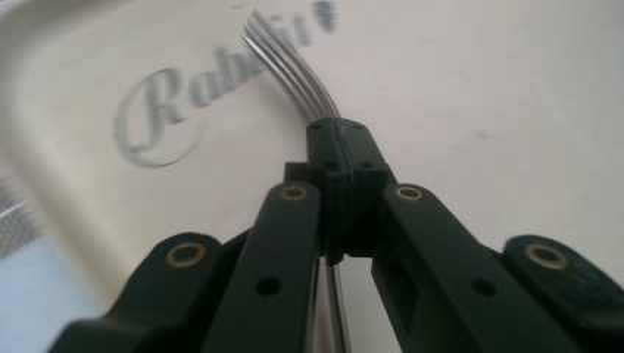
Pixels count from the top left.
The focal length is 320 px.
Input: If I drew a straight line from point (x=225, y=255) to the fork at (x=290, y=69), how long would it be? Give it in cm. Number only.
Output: 8.7
